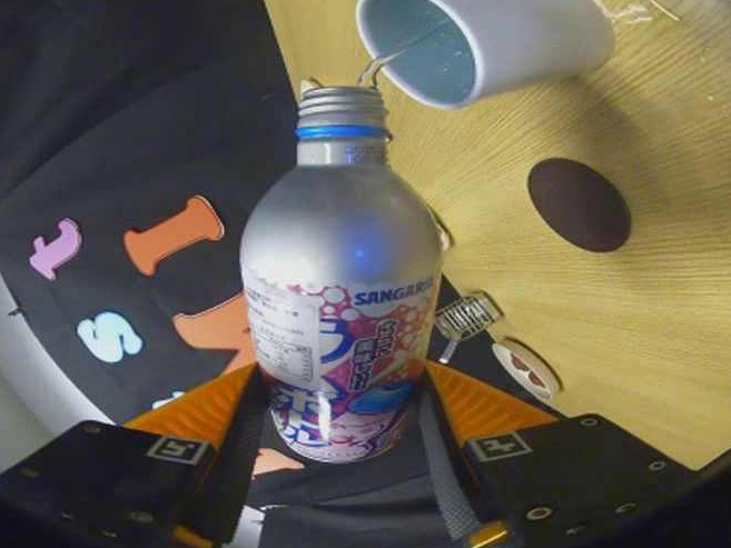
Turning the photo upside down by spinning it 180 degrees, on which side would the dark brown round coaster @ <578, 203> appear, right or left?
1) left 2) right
1
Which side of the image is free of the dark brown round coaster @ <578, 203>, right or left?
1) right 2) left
2
